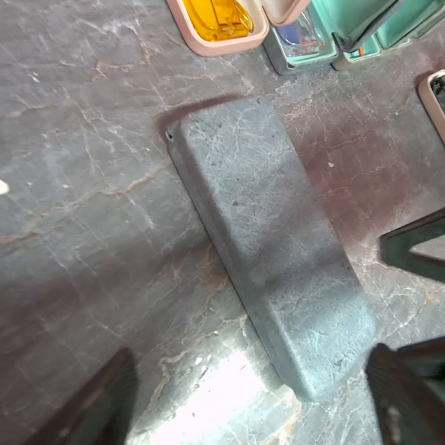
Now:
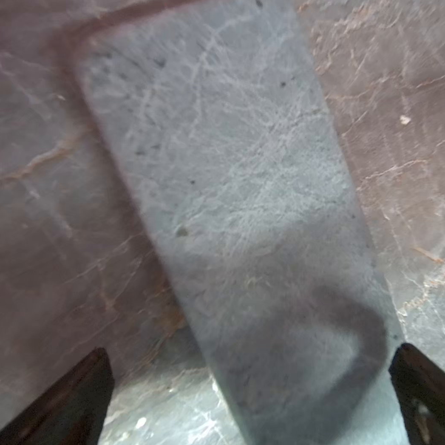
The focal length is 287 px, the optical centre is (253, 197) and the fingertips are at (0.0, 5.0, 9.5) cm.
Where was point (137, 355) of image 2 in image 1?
[194, 309]
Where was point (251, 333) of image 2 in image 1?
[274, 260]
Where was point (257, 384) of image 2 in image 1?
[280, 291]
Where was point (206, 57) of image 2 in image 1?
[238, 123]
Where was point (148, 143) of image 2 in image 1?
[217, 160]
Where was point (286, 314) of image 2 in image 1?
[290, 251]
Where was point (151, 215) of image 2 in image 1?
[220, 194]
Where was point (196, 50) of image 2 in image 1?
[234, 120]
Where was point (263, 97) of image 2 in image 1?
[264, 141]
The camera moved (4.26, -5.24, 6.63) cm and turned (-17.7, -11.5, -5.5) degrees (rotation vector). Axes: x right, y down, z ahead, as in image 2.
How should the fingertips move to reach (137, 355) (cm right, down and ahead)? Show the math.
Same point in image 1: (194, 309)
Lens distortion: small
Corrected for the turn = (194, 309) rotated by (17.7, 11.5, 5.5) degrees = (249, 211)
Parallax in y = 211 − 355 = -144 px
Pixels from centre = 211 − 197 = 14 px
Depth = (focal length × move down − pixels from centre × move ahead) ÷ parallax = (287 × (-5.24) − 14 × 6.63) ÷ (-144) = (-1503.88 − 92.82) ÷ (-144) = -1596.7 ÷ (-144) = 11.1 cm
Right of the camera ≈ -4.4 cm
Down from the camera ≈ 5.8 cm
Offset = (right, down, depth) − fingertips = (-4.4, 5.8, 11.1) − (0.0, 5.0, 9.5) = (-4.4, 0.8, 1.6) cm
Would closing now pinch that exact spot? maybe
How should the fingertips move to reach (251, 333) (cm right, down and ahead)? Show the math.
Same point in image 1: (274, 260)
Lens distortion: small
Corrected for the turn = (274, 260) rotated by (17.7, 11.5, 5.5) degrees = (331, 175)
Parallax in y = 175 − 333 = -158 px
Pixels from centre = 175 − 197 = -22 px
Depth = (focal length × move down − pixels from centre × move ahead) ÷ parallax = (287 × (-5.24) − (-22) × 6.63) ÷ (-158) = (-1503.88 − (-145.86)) ÷ (-158) = -1358.02 ÷ (-158) = 8.6 cm
Right of the camera ≈ 0.0 cm
Down from the camera ≈ 3.8 cm
Offset = (right, down, depth) − fingertips = (0.0, 3.8, 8.6) − (0.0, 5.0, 9.5) = (0.0, -1.2, -0.9) cm
Would closing now pinch that exact spot? maybe
